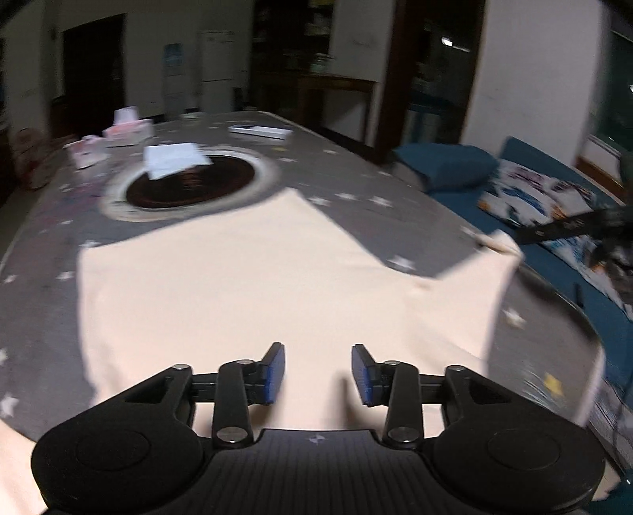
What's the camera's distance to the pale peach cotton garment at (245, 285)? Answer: Close to 25.5 centimeters.
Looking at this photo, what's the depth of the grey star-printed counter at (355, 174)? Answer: The camera is 50.3 centimeters from the grey star-printed counter at (355, 174).
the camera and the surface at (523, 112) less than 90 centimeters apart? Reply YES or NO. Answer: NO
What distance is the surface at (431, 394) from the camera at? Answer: It's roughly 9.7 centimeters from the lens.
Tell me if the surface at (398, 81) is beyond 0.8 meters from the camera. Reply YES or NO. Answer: YES
